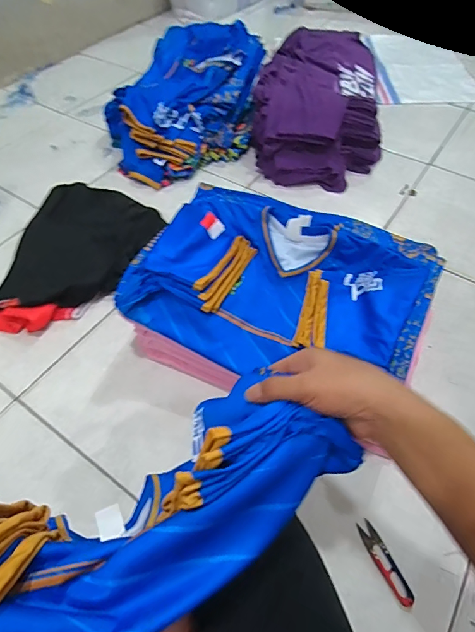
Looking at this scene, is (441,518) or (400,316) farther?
(400,316)

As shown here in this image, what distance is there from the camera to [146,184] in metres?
1.181

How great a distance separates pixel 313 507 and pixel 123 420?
1.234ft

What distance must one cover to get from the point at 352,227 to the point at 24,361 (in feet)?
2.343

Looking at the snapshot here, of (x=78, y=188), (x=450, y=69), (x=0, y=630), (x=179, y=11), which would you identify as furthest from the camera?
(x=179, y=11)

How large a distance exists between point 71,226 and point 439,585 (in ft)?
3.464

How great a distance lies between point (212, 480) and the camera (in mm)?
329

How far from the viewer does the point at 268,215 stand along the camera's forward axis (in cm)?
78.0

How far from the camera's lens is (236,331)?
0.706m

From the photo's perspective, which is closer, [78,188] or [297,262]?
[297,262]

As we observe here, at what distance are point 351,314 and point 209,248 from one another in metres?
0.291

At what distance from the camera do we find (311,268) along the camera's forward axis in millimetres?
740

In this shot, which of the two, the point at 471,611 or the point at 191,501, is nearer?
the point at 191,501

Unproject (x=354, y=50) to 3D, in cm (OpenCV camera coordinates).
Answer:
(43.1, -98.0, 144.8)

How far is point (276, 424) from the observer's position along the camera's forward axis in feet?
1.120

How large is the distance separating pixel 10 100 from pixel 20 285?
1095 mm

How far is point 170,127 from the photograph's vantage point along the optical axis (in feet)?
3.796

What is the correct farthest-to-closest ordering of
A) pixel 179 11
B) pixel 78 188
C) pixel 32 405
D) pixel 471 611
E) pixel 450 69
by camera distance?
pixel 179 11, pixel 450 69, pixel 78 188, pixel 32 405, pixel 471 611

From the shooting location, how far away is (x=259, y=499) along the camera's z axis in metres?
0.342

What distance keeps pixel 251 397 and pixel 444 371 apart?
59.9 centimetres

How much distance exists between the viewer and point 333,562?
608mm

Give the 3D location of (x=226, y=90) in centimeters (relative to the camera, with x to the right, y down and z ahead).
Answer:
(-3.4, -69.7, 121.6)

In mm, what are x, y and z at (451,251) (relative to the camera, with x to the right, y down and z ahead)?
(545, -163, 1004)
